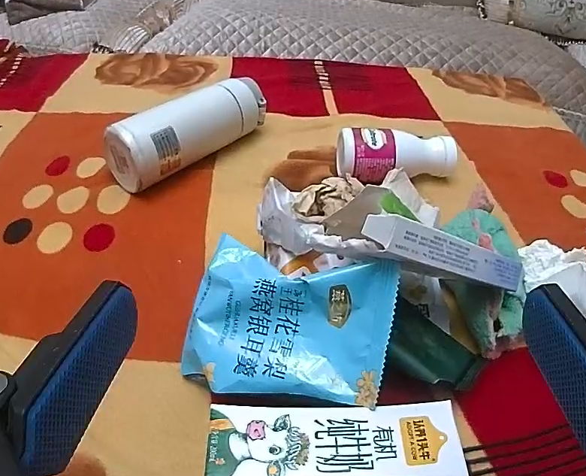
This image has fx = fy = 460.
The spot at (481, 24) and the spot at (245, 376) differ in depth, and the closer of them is the spot at (245, 376).
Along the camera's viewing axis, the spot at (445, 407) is 8.4in out.
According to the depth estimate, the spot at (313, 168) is 17.4in from the camera.
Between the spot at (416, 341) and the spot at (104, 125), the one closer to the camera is the spot at (416, 341).
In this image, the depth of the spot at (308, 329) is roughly 9.3in.
